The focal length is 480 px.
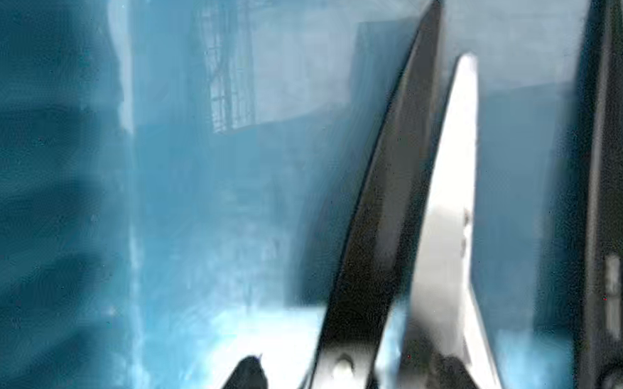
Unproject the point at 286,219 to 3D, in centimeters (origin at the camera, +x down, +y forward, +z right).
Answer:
(0.4, 10.9, -0.5)

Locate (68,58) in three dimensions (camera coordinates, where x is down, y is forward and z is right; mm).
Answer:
(-27, 101, -50)

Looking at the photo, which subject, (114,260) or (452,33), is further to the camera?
(114,260)

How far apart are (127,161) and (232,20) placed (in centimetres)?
3.9

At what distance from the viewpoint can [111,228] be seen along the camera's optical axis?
0.116 m

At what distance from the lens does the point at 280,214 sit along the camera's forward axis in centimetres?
10.9

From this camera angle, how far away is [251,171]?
108 millimetres

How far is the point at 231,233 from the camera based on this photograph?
11.2 cm

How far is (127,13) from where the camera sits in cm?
10.4

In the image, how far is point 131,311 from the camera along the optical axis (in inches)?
4.75

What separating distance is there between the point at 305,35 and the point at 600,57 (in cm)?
5.9

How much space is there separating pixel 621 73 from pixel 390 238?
0.181 feet

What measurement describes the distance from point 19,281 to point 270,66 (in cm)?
6.2

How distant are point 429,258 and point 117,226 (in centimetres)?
7.0

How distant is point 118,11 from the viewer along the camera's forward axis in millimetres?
104

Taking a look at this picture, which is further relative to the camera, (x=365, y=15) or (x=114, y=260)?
(x=114, y=260)

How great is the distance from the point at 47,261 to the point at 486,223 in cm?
9.1

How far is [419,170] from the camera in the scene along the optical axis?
0.324ft

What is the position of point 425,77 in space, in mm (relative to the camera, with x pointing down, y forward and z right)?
(-23, 94, 24)

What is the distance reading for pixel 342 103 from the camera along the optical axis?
100mm
